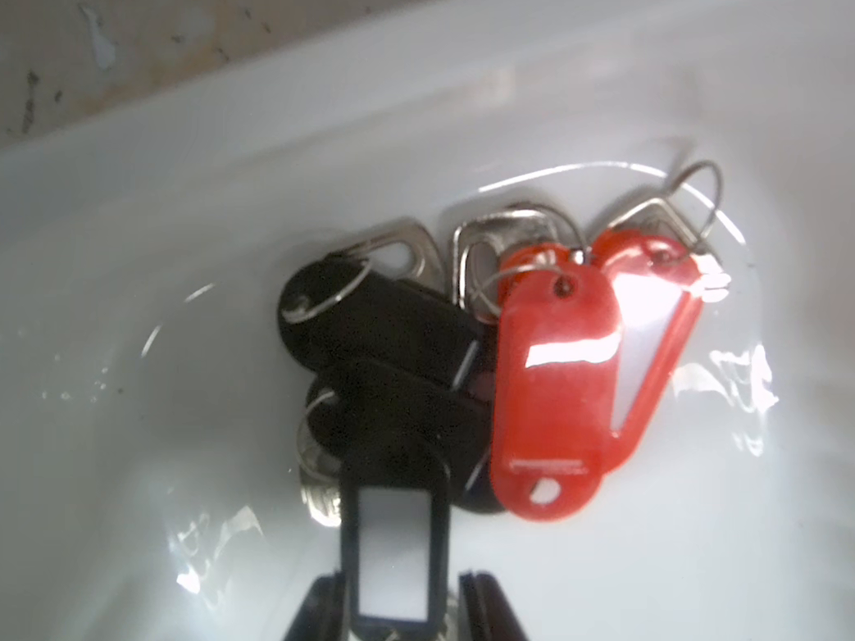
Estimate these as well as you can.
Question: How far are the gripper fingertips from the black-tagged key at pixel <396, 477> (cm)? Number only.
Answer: 2.0

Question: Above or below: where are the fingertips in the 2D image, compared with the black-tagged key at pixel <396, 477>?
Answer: below

